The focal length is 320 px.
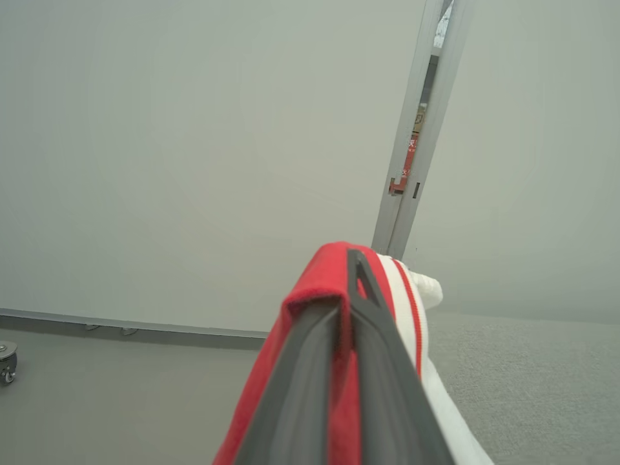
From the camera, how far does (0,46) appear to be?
0.538m

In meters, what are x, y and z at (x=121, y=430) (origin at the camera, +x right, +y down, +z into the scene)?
(-0.351, 0.369, 0.603)

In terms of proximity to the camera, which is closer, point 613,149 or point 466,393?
point 466,393

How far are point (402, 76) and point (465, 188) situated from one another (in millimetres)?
271

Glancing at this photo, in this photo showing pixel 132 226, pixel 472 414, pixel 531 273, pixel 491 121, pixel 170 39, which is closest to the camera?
pixel 472 414

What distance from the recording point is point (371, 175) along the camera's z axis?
65.0 centimetres

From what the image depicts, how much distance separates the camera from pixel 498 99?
597mm

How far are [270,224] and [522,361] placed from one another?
1.632ft

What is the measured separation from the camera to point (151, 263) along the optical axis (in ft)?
2.331

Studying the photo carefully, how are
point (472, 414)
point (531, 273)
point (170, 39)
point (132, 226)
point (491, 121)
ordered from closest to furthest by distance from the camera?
point (472, 414) → point (170, 39) → point (491, 121) → point (132, 226) → point (531, 273)

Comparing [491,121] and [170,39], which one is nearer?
[170,39]

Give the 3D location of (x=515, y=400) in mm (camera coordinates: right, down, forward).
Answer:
(220, 181, 321)

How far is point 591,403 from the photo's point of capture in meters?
0.318

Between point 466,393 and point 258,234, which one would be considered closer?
point 466,393

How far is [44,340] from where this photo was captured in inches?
30.72

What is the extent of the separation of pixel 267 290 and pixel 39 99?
0.561 meters

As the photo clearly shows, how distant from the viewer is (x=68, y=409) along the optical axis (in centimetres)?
62.9

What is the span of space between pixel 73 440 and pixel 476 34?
3.404 feet

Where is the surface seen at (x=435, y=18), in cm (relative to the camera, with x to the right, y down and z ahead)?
(22.4, -38.3, 54.3)

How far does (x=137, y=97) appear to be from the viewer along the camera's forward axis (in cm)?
58.2

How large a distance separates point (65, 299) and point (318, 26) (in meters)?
0.785

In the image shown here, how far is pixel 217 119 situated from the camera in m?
0.602

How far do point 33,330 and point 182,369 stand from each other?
0.392 metres
